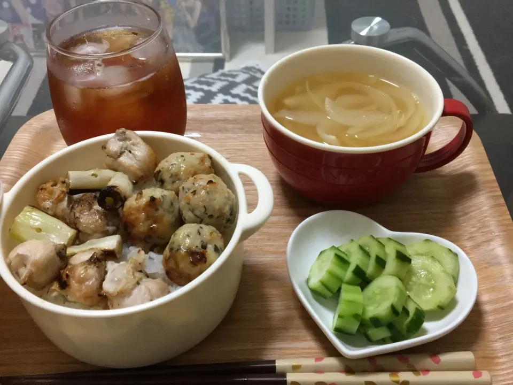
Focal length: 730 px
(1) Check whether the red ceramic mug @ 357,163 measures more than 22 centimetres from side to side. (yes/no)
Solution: No.
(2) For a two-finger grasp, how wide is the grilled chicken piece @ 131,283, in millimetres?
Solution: 30 millimetres.
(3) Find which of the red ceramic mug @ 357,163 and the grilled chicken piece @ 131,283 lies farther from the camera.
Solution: The red ceramic mug.
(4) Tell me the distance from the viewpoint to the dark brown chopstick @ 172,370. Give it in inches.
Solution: 14.0 inches.
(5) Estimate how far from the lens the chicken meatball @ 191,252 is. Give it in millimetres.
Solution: 340 millimetres.
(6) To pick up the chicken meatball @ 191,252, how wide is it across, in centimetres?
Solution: 3.2 centimetres.
